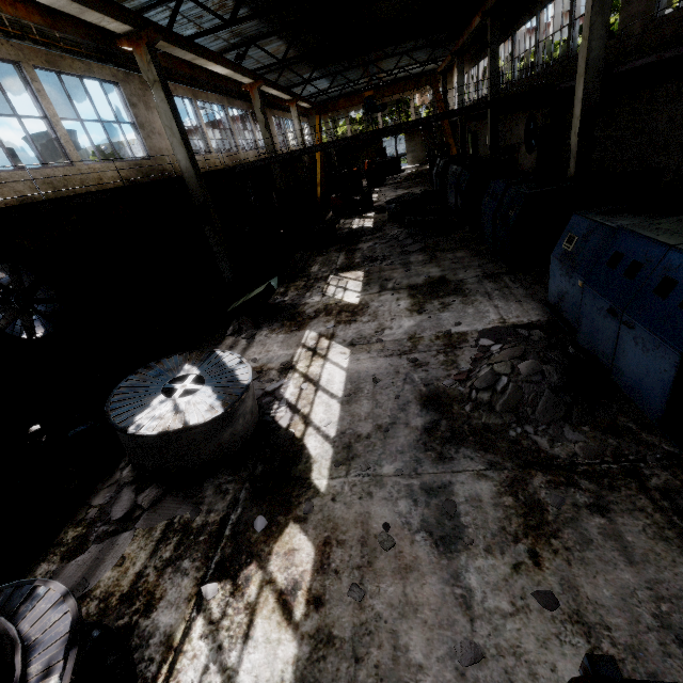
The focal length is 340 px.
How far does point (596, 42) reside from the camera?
8906 millimetres

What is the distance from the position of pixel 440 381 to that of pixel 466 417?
0.93 metres

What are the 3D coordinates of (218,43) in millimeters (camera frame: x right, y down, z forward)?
(-6209, -15026, 17203)

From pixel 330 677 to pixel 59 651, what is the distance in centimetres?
206

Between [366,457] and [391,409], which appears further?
[391,409]

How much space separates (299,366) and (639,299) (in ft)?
17.9

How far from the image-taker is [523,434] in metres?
4.39

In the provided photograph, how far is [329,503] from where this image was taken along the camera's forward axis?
13.6 feet

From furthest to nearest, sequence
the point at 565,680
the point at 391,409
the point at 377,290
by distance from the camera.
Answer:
the point at 377,290 → the point at 391,409 → the point at 565,680

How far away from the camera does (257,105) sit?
19.0m

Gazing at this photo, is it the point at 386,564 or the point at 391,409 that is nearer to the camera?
the point at 386,564

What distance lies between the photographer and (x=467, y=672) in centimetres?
262

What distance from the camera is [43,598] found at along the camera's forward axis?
9.64 feet

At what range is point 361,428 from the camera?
5121 mm

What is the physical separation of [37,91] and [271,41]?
13.9 metres

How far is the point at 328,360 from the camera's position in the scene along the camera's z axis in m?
7.02

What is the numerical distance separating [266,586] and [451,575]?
1.84m

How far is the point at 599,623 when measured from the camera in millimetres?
2695

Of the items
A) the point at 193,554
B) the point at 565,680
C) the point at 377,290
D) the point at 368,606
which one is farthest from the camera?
the point at 377,290

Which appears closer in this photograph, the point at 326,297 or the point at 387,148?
the point at 326,297

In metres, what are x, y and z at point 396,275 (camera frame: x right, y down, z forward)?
(1.68, -2.00, 10.43)

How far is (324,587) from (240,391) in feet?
9.03

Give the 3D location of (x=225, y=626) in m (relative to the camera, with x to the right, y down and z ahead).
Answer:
(-1.10, 2.71, 3.24)
